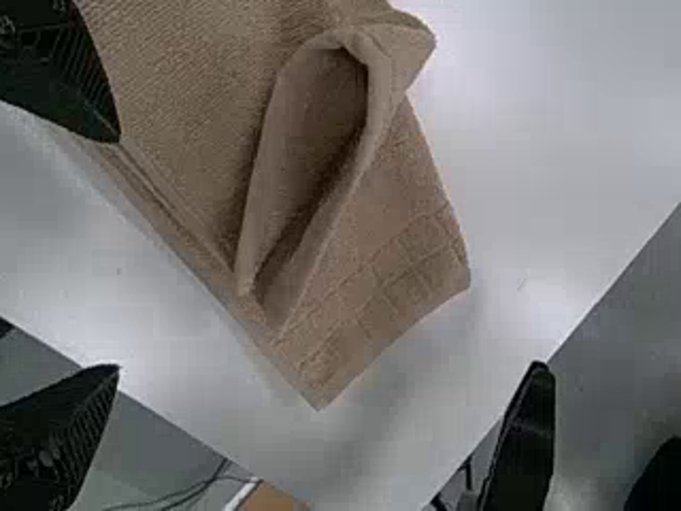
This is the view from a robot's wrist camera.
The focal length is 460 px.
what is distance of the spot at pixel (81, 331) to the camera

About 9.1 inches

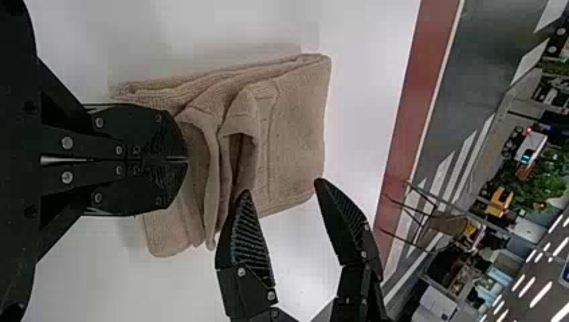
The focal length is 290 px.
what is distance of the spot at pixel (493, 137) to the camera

About 250.1 inches

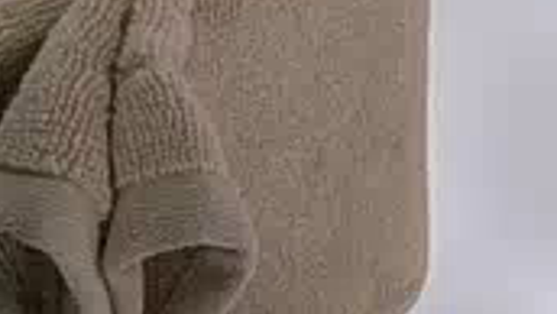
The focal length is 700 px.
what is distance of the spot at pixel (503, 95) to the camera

About 14.5 inches

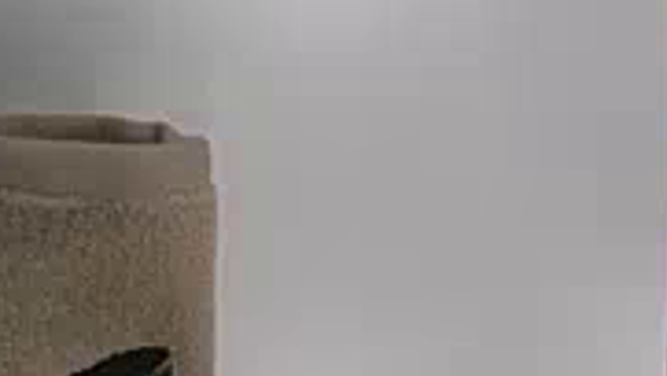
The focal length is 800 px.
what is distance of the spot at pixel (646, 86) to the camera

About 18.5 inches

